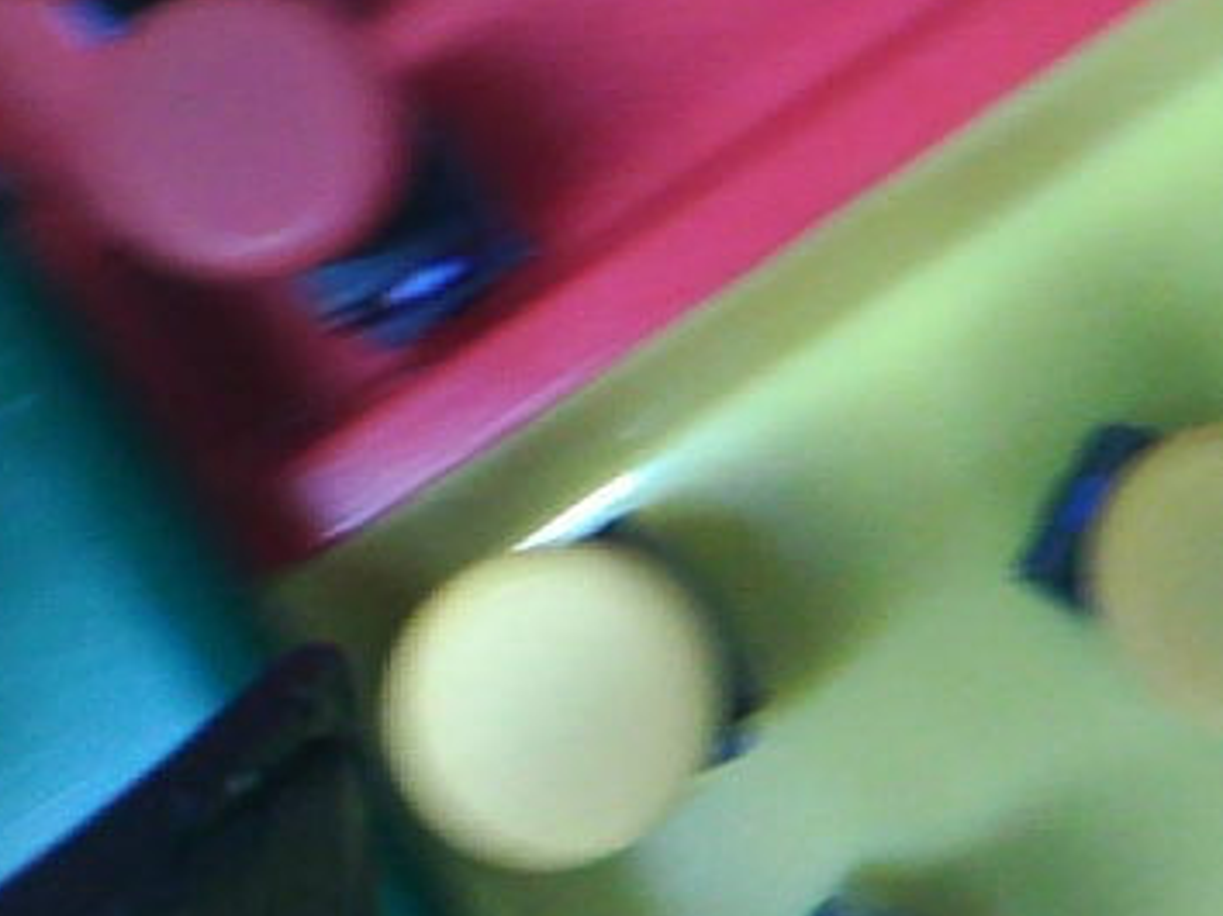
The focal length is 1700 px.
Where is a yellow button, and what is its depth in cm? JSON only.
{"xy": [551, 703], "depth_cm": 20.4}
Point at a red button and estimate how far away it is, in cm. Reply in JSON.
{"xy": [247, 150], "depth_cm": 21.0}
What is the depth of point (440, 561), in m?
0.28
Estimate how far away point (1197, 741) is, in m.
0.28
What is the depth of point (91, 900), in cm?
8.1
